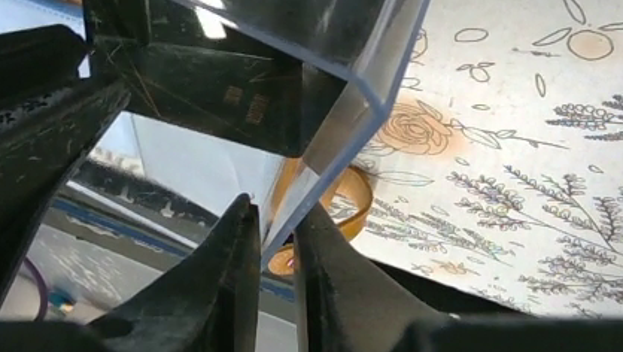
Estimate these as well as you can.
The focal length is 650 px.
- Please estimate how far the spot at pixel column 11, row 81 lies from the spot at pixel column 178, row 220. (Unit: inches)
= 9.6
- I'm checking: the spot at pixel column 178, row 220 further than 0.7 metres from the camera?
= No
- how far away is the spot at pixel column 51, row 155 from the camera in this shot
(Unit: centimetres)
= 11.7
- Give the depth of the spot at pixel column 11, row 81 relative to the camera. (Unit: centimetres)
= 11.9
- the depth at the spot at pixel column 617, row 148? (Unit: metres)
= 0.167
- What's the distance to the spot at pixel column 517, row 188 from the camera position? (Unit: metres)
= 0.201
